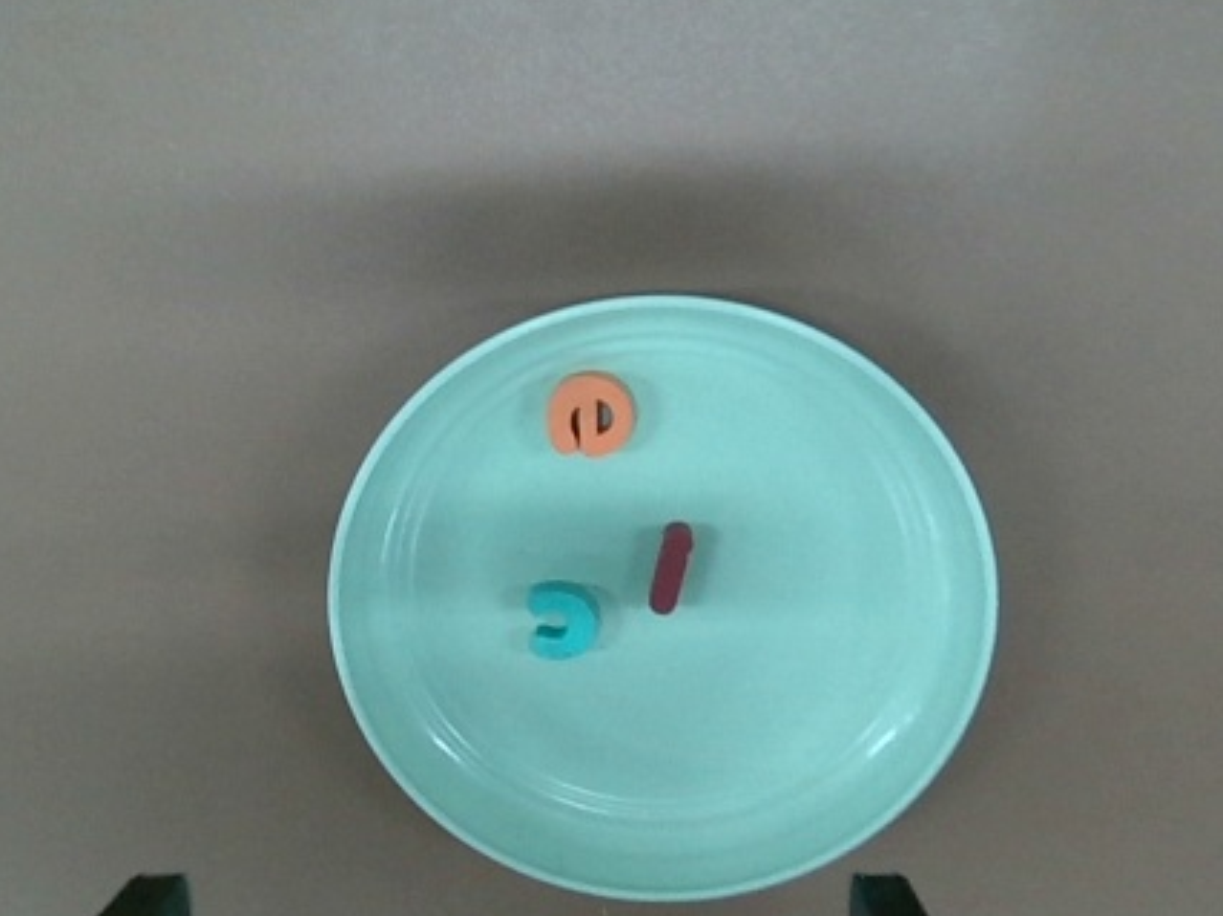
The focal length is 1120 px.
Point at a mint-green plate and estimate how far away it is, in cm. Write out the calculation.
Position in the image: (742, 736)
Edge pixels: (331, 597), (994, 597)
Apparent span = 994 − 331 = 663 px
True span ≈ 19.5 cm
Distance from the camera = focal length × true span ÷ apparent span = 1120 × 19.5 ÷ 663 = 32.9 cm
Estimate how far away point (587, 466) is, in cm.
33.6
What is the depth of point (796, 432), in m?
0.328
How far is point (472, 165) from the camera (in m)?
0.313
